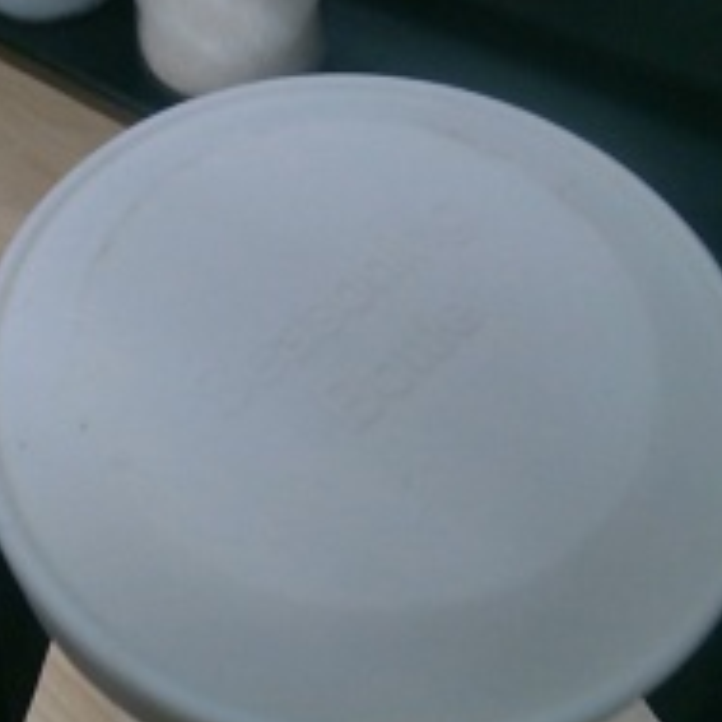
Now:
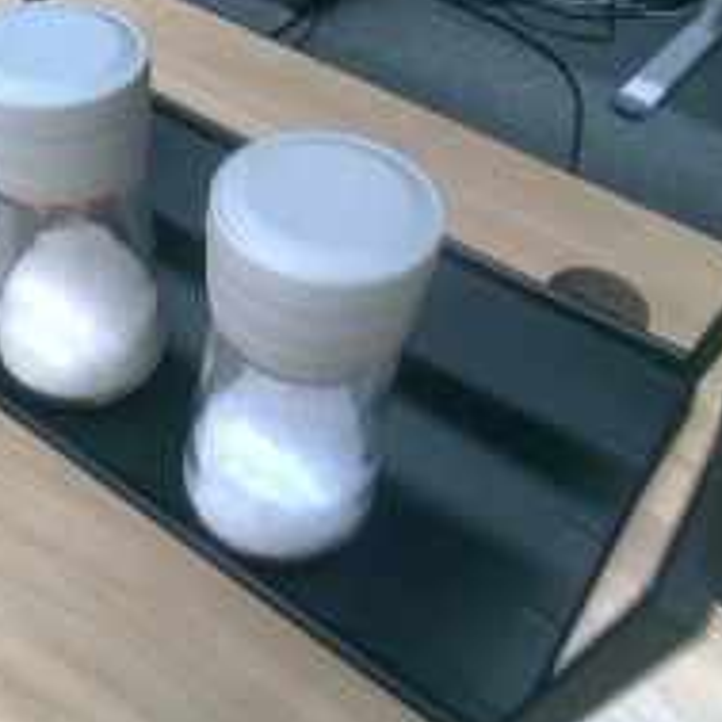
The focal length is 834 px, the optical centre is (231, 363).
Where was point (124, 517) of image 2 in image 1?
hidden
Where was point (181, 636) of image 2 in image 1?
hidden
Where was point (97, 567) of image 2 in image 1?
hidden
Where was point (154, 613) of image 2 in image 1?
hidden
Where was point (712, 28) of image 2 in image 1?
out of view
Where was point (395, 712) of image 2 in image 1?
hidden
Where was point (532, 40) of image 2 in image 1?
out of view
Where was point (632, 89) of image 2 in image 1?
out of view
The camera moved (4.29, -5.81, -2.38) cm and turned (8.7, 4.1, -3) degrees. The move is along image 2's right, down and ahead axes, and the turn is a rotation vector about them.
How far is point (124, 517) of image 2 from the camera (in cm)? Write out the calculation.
Same point in image 1: hidden, so can't triangulate
Estimated depth: about 31.3 cm
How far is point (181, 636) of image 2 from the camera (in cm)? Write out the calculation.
Same point in image 1: hidden, so can't triangulate
Estimated depth: about 28.5 cm
